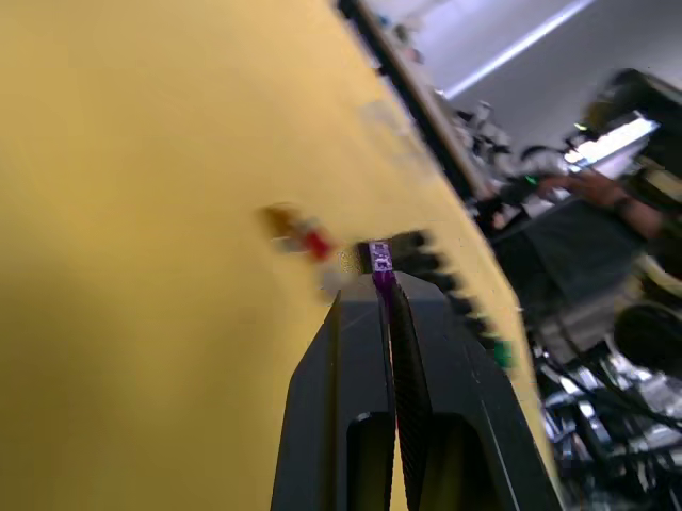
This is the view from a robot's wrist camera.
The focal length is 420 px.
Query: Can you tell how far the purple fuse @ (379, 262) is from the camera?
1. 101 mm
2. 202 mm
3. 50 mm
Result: 1
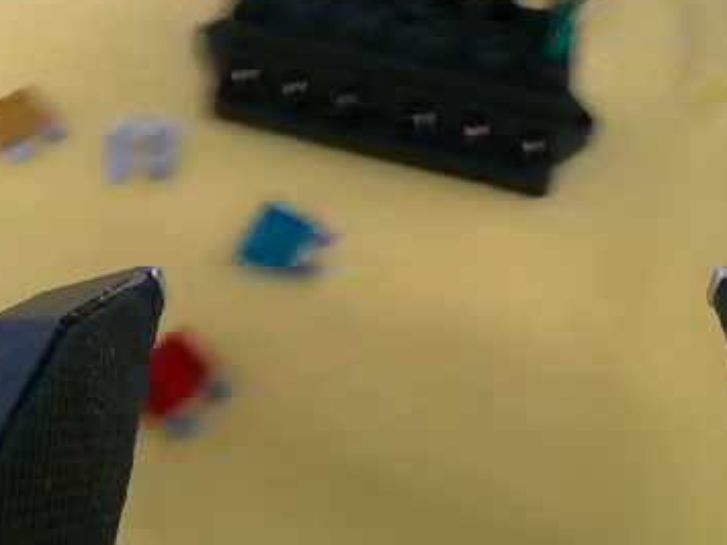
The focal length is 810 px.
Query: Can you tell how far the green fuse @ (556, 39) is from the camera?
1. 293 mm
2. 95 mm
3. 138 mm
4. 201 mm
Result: 4
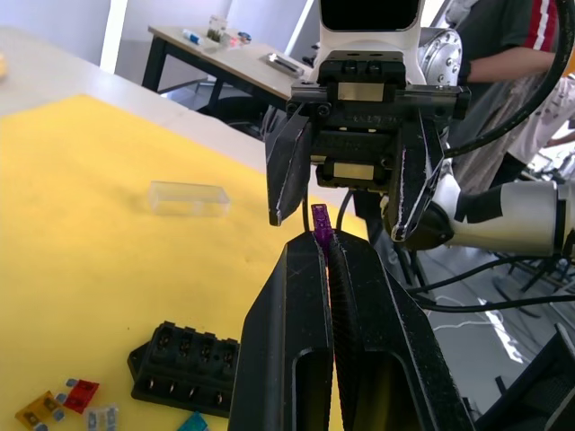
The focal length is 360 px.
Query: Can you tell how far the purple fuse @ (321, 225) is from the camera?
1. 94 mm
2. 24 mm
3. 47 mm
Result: 1
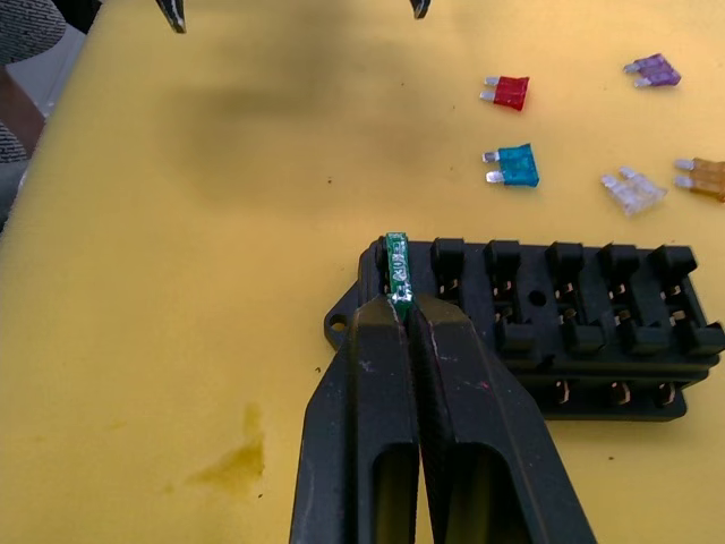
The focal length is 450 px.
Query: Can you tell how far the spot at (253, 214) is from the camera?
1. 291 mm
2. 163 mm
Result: 2
